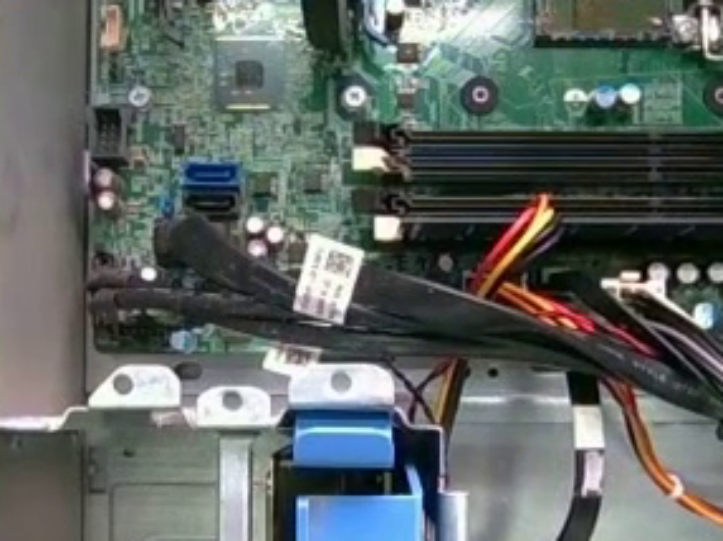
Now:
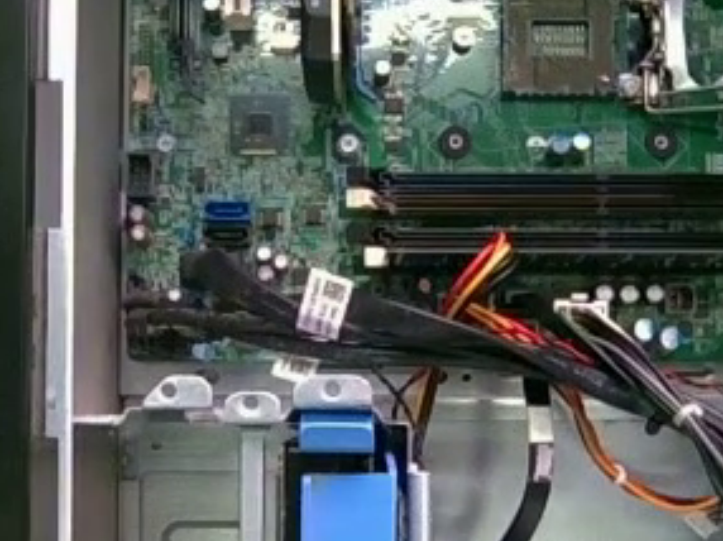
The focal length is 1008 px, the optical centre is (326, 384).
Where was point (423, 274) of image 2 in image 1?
[443, 250]
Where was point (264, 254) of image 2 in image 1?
[255, 225]
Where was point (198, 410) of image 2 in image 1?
[165, 410]
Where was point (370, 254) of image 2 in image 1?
[381, 225]
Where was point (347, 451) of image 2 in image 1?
[358, 465]
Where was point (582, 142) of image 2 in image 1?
[631, 95]
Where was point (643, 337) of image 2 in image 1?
[704, 324]
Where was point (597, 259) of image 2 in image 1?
[651, 230]
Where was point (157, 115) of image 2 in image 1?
[130, 63]
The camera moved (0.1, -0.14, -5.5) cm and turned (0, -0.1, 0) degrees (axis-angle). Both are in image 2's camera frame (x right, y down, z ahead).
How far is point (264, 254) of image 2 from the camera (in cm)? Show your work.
In image 1: (255, 225)
Lens distortion: small
Without the rotation = (255, 225) rotated by (0, 0.1, 0) degrees = (257, 225)
Shift in y = 225 - 254 = -29 px
Pixels from centre = 225 - 384 = -159 px
Depth = (focal length * move down - pixels from centre * move ahead) / shift = (1008 * (-0.14) - (-159) * (-5.5)) / (-29) = (-141.12 - 874.5) / (-29) = -1015.62 / (-29) = 35.0 cm
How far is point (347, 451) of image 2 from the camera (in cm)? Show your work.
In image 1: (358, 465)
Lens distortion: small
Without the rotation = (358, 465) rotated by (0, 0.1, 0) degrees = (360, 465)
Shift in y = 465 - 451 = 14 px
Pixels from centre = 465 - 384 = 81 px
Depth = (focal length * move down - pixels from centre * move ahead) / shift = (1008 * (-0.14) - 81 * (-5.5)) / 14 = (-141.12 - (-445.5)) / 14 = 304.38 / 14 = 21.7 cm
